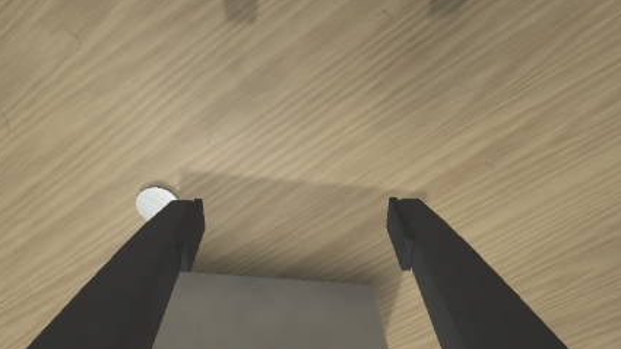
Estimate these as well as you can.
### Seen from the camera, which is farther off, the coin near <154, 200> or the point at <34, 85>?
The farther one is the coin near <154, 200>.

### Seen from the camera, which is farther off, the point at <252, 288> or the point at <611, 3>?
The farther one is the point at <252, 288>.

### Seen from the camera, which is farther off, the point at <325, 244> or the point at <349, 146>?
The farther one is the point at <325, 244>.

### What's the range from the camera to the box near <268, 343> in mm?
The box near <268, 343> sits about 163 millimetres away.

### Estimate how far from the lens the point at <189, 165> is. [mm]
The depth is 162 millimetres.

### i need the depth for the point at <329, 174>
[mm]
168 millimetres or so.

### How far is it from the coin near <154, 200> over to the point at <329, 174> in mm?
76 millimetres or so.

